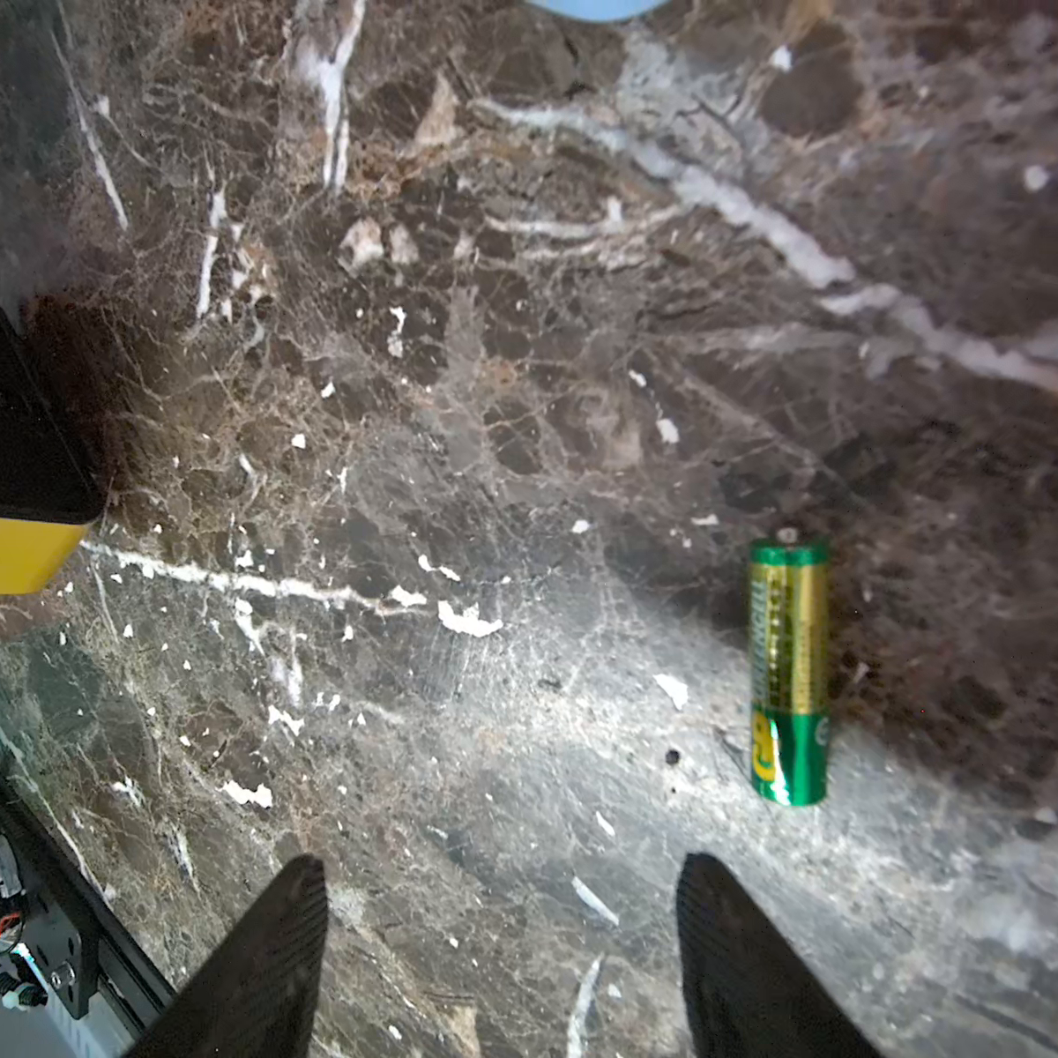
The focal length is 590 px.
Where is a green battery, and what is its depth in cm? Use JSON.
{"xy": [788, 567], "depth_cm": 10.8}
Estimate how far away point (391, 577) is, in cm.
17.8
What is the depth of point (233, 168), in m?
0.190
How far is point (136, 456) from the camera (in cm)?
24.4
